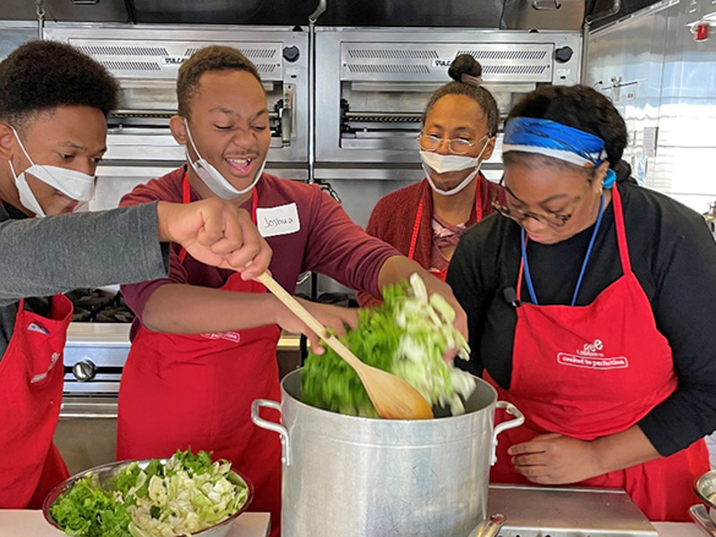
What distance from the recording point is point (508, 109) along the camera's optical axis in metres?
3.49

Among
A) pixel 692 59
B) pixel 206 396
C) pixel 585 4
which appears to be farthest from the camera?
pixel 692 59

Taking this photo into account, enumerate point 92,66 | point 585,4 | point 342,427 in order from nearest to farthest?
point 342,427, point 92,66, point 585,4

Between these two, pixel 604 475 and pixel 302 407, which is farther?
pixel 604 475

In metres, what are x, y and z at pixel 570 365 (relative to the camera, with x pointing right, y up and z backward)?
(0.45, -0.21, -1.60)

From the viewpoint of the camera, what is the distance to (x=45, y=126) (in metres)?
1.51

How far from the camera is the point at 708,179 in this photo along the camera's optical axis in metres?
4.08

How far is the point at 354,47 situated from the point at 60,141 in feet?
6.65

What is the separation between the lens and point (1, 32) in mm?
3466

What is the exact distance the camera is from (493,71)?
3.36 m

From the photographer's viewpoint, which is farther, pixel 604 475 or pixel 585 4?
pixel 585 4

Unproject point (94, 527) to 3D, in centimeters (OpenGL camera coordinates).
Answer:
(-43, -42, -121)

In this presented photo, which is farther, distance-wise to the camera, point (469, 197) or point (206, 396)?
point (469, 197)

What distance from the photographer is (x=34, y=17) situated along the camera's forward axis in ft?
11.2

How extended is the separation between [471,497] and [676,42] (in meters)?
3.86

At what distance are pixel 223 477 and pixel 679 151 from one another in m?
3.68

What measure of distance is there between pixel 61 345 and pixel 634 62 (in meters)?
3.80

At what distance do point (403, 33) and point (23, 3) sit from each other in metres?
1.74

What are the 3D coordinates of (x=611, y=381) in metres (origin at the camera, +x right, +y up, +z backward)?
(0.53, -0.24, -1.59)

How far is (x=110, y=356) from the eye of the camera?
9.31 feet

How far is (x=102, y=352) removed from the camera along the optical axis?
9.29 feet

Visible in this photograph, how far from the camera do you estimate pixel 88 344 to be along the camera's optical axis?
2.81 metres

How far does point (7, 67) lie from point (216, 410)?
93 centimetres
